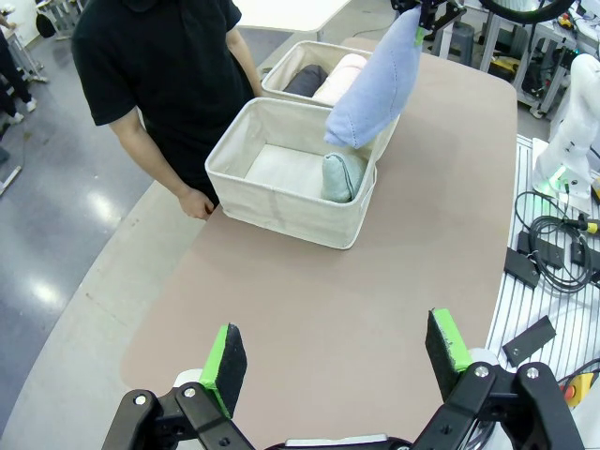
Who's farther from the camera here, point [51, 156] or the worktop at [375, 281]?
point [51, 156]
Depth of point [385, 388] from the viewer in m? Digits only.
0.50
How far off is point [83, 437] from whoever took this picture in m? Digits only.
1.17
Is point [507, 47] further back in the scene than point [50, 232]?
yes
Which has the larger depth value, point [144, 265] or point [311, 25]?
point [144, 265]
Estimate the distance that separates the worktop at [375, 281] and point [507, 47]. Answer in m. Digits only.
2.70
